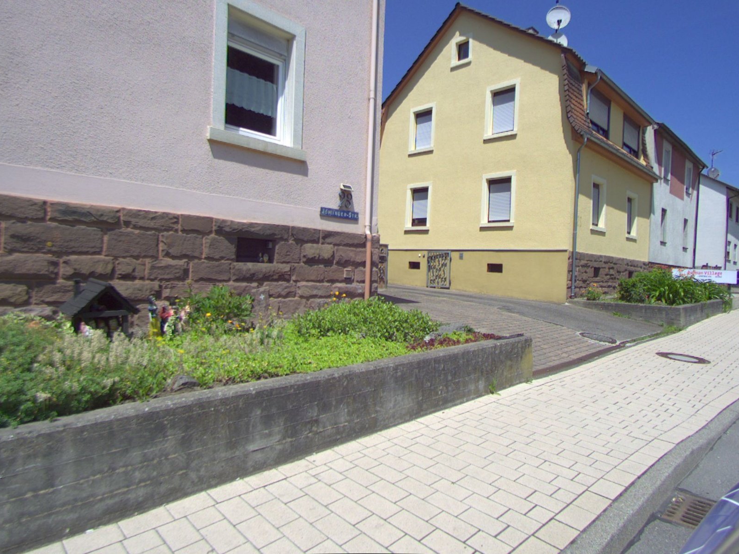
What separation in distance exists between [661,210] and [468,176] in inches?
392

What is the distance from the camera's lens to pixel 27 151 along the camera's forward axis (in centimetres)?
441

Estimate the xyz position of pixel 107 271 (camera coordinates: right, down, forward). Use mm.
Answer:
(-2779, -56, 4855)

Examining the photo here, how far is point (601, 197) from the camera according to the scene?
15.4 m

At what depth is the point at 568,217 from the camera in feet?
44.0

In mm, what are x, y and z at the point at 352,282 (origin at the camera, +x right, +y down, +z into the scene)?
(-273, 83, 7358)

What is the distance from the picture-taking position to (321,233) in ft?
22.6

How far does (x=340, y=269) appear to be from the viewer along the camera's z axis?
7.16 m

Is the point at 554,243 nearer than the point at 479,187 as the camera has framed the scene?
Yes

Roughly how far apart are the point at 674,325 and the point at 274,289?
1034cm

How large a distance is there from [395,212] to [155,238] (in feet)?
45.0

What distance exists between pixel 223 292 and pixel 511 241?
36.6 ft

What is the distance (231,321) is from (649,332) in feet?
30.3

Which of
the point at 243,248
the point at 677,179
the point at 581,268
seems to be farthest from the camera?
the point at 677,179

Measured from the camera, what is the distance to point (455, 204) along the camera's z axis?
1626 centimetres

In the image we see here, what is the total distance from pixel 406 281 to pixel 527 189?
5.65 metres

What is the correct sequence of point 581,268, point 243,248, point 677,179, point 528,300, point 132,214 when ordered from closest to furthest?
point 132,214, point 243,248, point 528,300, point 581,268, point 677,179

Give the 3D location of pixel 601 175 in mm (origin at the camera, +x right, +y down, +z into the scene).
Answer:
(7563, -3183, 14939)

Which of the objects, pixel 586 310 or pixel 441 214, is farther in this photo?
pixel 441 214

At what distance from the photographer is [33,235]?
438 cm

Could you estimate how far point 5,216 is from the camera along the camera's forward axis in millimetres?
4268

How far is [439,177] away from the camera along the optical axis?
55.0 feet

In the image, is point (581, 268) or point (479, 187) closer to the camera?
point (581, 268)
